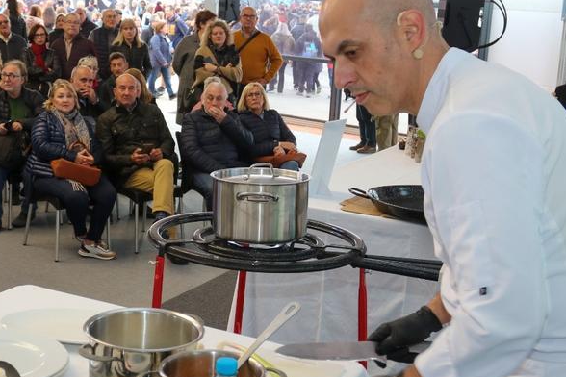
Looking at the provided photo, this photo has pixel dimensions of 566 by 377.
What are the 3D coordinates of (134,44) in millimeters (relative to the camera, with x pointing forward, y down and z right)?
(9155, -1454, -1501)

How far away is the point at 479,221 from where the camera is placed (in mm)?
1353

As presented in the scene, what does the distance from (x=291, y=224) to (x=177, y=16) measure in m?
12.4

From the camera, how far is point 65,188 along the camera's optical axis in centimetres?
548

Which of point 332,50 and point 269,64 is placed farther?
point 269,64

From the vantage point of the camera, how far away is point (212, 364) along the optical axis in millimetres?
1600

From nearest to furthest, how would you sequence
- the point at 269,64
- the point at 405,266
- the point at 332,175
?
the point at 405,266, the point at 332,175, the point at 269,64

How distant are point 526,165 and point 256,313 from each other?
2.19m

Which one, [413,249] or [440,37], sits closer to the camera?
[440,37]

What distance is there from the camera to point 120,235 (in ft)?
20.3

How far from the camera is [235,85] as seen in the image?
7954 mm

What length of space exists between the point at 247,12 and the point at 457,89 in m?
7.56

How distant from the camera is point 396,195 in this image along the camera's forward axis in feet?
11.4

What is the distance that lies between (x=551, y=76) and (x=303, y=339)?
7.95m

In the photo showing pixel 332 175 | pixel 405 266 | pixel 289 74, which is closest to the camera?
pixel 405 266

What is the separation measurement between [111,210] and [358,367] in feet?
13.1

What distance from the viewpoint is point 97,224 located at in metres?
5.58

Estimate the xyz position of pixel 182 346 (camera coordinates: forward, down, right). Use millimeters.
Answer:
(1539, 269, -171)

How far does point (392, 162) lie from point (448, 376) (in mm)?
3259

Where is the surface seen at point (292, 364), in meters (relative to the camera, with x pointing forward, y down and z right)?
(1.90, 0.36, 0.02)

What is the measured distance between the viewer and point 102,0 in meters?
16.8

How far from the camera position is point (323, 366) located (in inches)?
74.4

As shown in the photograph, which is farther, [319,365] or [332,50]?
[319,365]
